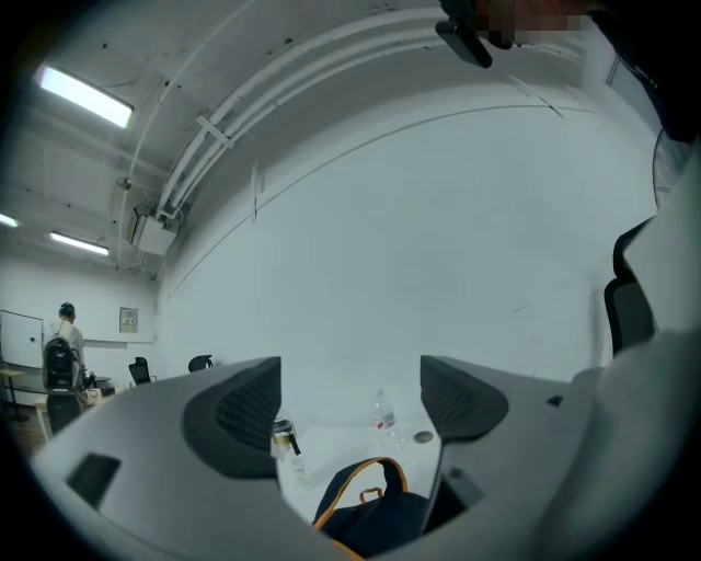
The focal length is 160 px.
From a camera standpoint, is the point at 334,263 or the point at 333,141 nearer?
the point at 334,263

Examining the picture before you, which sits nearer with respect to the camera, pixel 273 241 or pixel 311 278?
pixel 311 278

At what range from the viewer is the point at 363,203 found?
75.7 centimetres

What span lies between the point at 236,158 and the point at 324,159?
5.166ft

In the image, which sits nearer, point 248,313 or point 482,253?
point 482,253

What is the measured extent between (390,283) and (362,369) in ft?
1.24

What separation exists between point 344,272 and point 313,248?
22.3 cm

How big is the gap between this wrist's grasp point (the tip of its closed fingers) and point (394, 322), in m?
0.55

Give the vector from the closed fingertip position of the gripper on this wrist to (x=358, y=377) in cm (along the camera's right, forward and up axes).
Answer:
(2.4, 52.5, -35.7)

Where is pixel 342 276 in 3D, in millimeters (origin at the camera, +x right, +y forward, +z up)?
(-40, 736, 15)

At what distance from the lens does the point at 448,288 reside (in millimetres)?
563

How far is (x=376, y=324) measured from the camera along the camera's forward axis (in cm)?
64.6

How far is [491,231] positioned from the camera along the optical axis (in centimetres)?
52.3

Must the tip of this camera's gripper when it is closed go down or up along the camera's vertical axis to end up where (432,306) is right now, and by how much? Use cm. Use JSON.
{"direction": "down", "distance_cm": 4.5}

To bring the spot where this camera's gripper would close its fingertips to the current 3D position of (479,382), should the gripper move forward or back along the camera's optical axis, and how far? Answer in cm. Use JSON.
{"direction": "back", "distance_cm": 6.2}

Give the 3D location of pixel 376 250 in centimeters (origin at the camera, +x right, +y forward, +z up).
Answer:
(10.7, 69.5, 12.8)

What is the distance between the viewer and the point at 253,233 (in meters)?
1.05

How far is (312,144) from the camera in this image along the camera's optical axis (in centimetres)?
103.1

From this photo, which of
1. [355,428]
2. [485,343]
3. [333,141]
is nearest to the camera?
[485,343]

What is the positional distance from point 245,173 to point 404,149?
153.5 centimetres

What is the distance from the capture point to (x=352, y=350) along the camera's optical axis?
0.67m

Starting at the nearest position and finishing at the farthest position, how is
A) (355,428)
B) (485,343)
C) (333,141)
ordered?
1. (485,343)
2. (355,428)
3. (333,141)

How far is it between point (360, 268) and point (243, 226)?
1048 millimetres

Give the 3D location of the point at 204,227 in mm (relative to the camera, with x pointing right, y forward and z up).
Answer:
(-1715, 1500, 617)

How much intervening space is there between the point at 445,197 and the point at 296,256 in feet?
2.55

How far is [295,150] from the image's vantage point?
110.1 centimetres

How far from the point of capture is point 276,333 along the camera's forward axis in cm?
83.5
